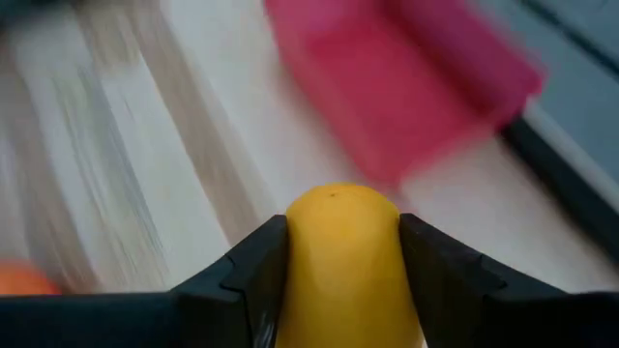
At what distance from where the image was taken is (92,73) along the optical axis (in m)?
0.29

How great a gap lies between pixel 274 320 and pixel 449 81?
0.26m

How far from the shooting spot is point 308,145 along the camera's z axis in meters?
0.26

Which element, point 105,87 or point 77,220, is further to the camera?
point 105,87

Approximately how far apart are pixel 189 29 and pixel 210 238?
0.21 metres

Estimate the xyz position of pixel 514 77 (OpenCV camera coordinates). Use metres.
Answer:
(0.131, -0.067, 0.205)

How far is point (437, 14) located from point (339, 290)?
235mm

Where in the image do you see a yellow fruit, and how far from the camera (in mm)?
(338,256), 88 mm

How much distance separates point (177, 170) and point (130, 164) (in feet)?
0.13

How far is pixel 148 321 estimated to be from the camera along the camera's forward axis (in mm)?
36

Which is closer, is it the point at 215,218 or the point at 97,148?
the point at 215,218

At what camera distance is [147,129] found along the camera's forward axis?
0.27 m

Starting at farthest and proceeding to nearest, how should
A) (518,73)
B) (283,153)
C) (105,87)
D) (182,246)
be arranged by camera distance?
(105,87), (283,153), (182,246), (518,73)

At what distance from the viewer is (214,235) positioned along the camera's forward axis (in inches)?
9.15

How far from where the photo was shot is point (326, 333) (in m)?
0.08

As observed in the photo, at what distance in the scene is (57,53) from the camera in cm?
30.3

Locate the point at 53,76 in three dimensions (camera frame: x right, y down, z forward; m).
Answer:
(-0.246, -0.096, 0.293)

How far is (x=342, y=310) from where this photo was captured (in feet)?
0.27
